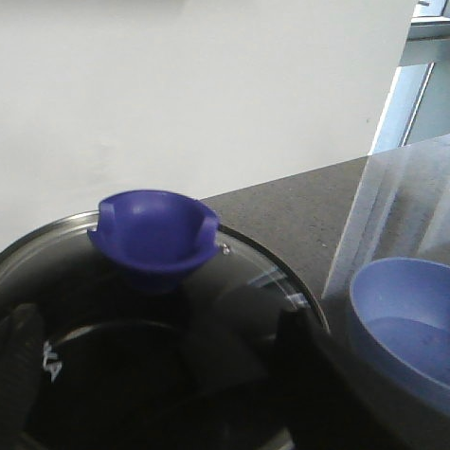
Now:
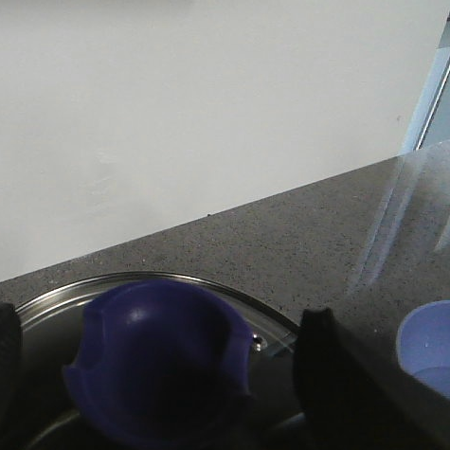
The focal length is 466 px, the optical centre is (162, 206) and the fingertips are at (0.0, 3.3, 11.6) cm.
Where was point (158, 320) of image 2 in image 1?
[152, 216]
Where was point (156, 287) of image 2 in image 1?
[152, 194]
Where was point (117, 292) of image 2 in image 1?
[123, 194]
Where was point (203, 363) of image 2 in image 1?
[185, 242]
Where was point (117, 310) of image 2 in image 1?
[122, 205]
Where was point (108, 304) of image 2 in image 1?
[116, 201]
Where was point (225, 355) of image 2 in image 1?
[200, 232]
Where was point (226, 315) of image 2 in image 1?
[202, 212]
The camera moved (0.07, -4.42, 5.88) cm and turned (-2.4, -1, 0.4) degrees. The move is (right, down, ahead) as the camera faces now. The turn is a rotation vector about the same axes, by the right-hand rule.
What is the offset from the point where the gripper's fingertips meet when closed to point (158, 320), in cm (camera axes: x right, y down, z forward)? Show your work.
Match in image 1: (152, 216)
Lens distortion: small
Without the rotation = (152, 216) rotated by (2.4, 1, -0.4) degrees = (160, 197)
Shift in y = 197 - 320 = -123 px
Pixels from centre = 197 - 206 = -9 px
Depth = (focal length × move down - pixels from centre × move ahead) / shift = (466 × (-4.42) - (-9) × 5.88) / (-123) = (-2059.72 - (-52.92)) / (-123) = -2006.8 / (-123) = 16.3 cm
Right of the camera = (x - centre x) × depth / focal length = (158 - 162) × 16.3 / 466 = -0.1 cm
Down from the camera = (y - centre y) × depth / focal length = (320 - 206) × 16.3 / 466 = 4.0 cm
From the fingertips = (right, down, depth) - fingertips = (-0.1, 4.0, 16.3) - (0.0, 3.3, 11.6) = (-0.1, 0.7, 4.7) cm
Between the fingers? no
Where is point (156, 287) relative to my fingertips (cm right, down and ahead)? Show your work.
Match in image 1: (152, 194)
Lens distortion: small
Without the rotation = (152, 194) rotated by (2.4, 1, -0.4) degrees = (160, 174)
Shift in y = 174 - 287 = -113 px
Pixels from centre = 174 - 206 = -32 px
Depth = (focal length × move down - pixels from centre × move ahead) / shift = (466 × (-4.42) - (-32) × 5.88) / (-113) = (-2059.72 - (-188.16)) / (-113) = -1871.56 / (-113) = 16.6 cm
Right of the camera = (x - centre x) × depth / focal length = (156 - 162) × 16.6 / 466 = -0.2 cm
Down from the camera = (y - centre y) × depth / focal length = (287 - 206) × 16.6 / 466 = 2.9 cm
From the fingertips = (right, down, depth) - fingertips = (-0.2, 2.9, 16.6) - (0.0, 3.3, 11.6) = (-0.2, -0.4, 5.0) cm
Between the fingers? no
